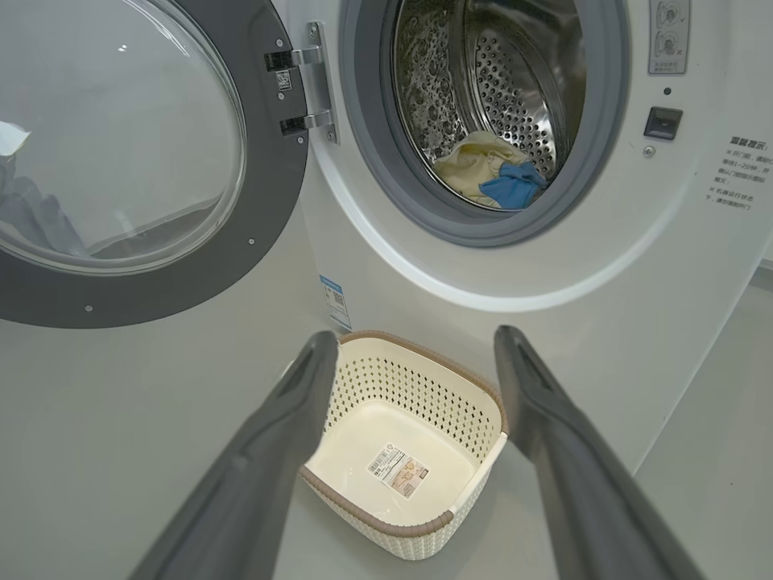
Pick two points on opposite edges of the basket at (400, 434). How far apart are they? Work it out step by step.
True size ≈ 23.7 cm
Endpoints: (355, 527), (440, 356)
Apparent size = √((440 − 355)² + (527 − 356)²) = 191 px
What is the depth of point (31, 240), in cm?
36.8
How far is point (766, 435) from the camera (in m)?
0.59
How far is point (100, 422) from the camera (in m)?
0.68
